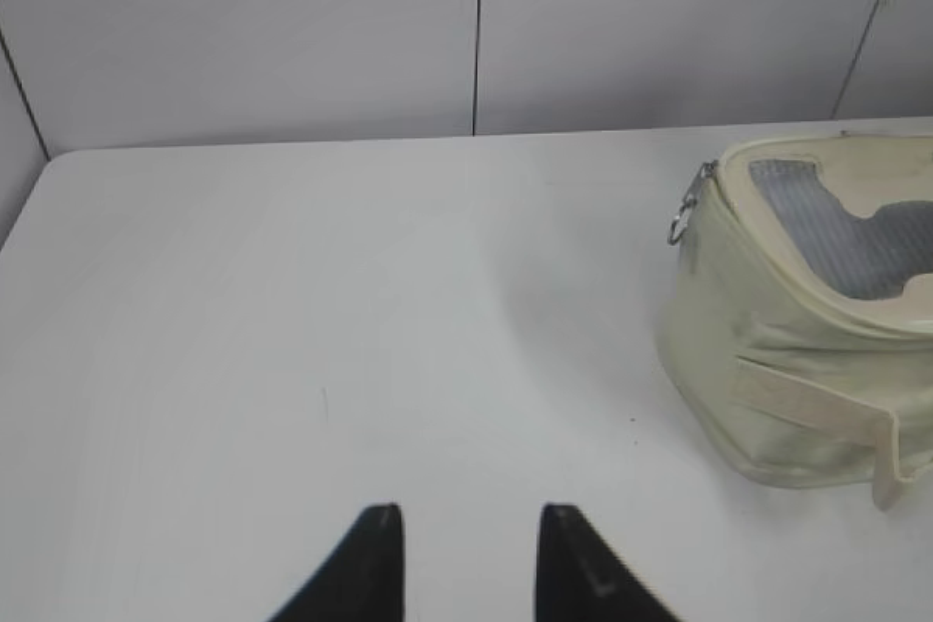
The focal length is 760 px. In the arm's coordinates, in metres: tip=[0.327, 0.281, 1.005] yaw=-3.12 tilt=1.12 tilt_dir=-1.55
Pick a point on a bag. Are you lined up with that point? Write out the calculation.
Bag: at (803, 342)
Where the gripper would land if it went straight down: below the picture
Error right in the picture ≈ 0.165 m
Error up in the picture ≈ 0.202 m
Picture right, in the arm's axes = (cos(yaw), sin(yaw)) = (cos(-3.12), sin(-3.12)) = (-1.000, -0.022)
Picture up, in the arm's axes = (-sin(yaw), cos(yaw)) = (0.022, -1.000)
Move = error right * picture right + error up * picture up = 0.165 * (-1.000, -0.022) + 0.202 * (0.022, -1.000) = (-0.161, -0.206) m
Goal = tip + move = (0.327, 0.281) + (-0.161, -0.206) = (0.166, 0.075) m
Length of the move = sqrt((-0.161)^2 + (-0.206)^2) = 0.261 m
Lined up (within 0.02 m)? 0.261 >= 0.02, so no
